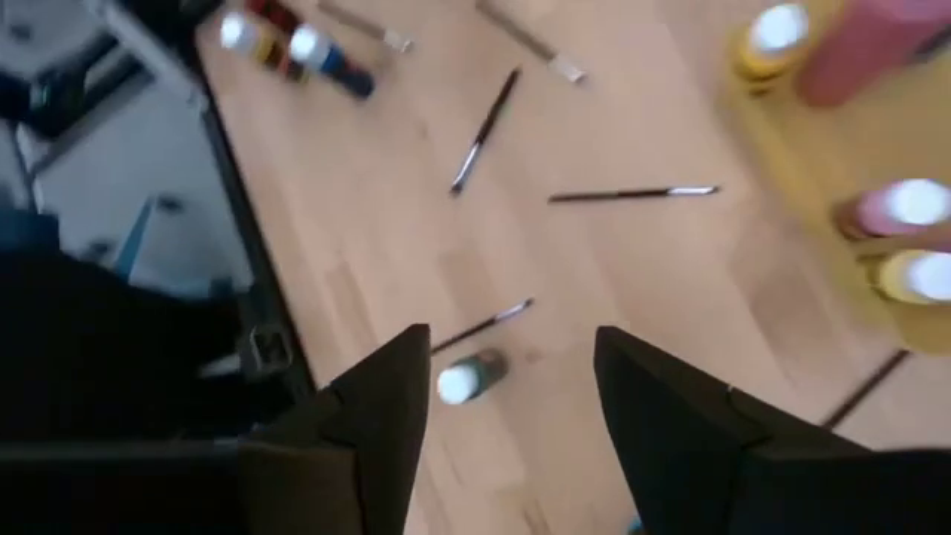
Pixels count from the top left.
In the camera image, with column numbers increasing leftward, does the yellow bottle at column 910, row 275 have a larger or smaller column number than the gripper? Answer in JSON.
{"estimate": "smaller"}

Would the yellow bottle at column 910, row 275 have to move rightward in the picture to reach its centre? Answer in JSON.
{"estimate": "no"}

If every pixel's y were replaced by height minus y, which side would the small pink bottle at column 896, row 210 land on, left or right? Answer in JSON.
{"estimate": "right"}

